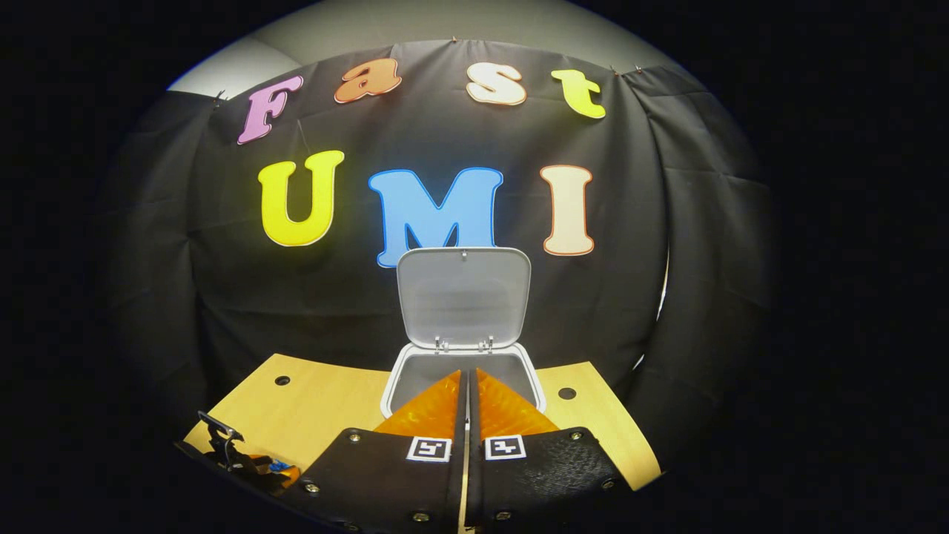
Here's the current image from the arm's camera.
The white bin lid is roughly 20 centimetres across.
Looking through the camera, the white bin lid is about 35 centimetres away.
